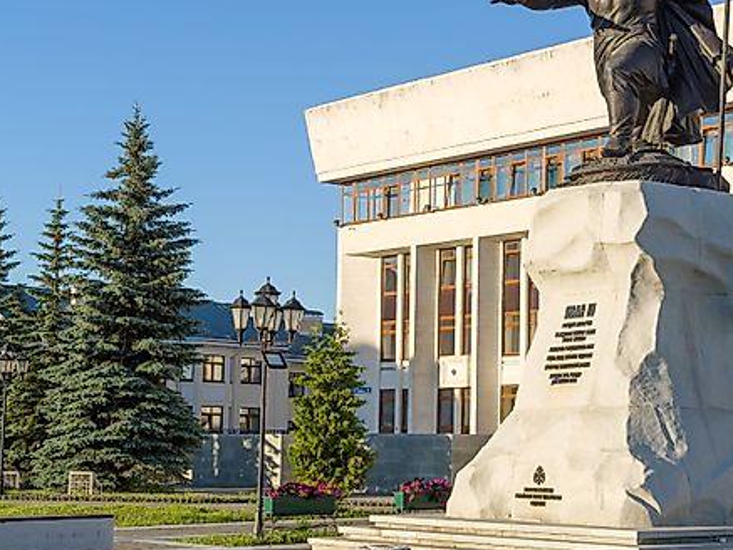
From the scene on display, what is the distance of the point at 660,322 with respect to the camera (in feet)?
61.0

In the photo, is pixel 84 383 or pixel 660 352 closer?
pixel 660 352

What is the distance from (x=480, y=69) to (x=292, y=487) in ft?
113

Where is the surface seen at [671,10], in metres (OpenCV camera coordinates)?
(3.75, -3.25, 20.32)

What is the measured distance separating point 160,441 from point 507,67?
23.4 meters

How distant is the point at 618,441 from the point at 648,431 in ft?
1.18

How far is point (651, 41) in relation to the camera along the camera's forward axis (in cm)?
2001

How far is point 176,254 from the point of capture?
43.5 metres

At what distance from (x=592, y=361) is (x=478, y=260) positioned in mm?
42983

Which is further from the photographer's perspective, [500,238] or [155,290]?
[500,238]

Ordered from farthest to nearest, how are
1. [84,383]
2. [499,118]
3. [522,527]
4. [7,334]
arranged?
[499,118] → [7,334] → [84,383] → [522,527]

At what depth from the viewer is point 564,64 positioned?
187ft

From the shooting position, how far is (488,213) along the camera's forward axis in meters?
61.4

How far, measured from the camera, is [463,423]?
63.3m

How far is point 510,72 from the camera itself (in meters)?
59.6

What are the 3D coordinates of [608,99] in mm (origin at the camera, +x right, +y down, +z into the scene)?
(2981, -2166, 20500)

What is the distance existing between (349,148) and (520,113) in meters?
10.7

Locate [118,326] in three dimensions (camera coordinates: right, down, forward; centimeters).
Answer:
(-624, 128, 4285)

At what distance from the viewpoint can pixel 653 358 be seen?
18.4m

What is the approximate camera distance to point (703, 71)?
66.4ft

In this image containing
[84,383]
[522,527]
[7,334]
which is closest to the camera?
[522,527]

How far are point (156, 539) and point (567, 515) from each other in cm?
860

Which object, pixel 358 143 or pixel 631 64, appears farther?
pixel 358 143
